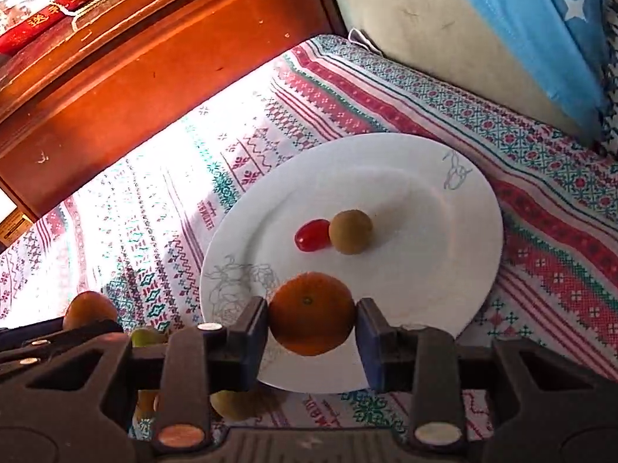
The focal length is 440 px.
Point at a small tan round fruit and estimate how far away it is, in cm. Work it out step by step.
Pixel: (352, 227)
Edges: (351, 209), (351, 254)
Size in pixels = 254 - 209 = 45 px
Physical size ≈ 2.8 cm
Distance = focal length * physical size / size in pixels = 440 * 2.8 / 45 = 27.4 cm
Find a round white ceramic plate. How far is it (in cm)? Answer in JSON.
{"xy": [427, 270], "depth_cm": 24.8}
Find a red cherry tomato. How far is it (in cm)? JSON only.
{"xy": [313, 237], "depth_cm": 28.5}
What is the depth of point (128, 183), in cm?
43.9
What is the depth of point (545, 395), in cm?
6.1
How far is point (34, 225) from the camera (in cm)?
43.7
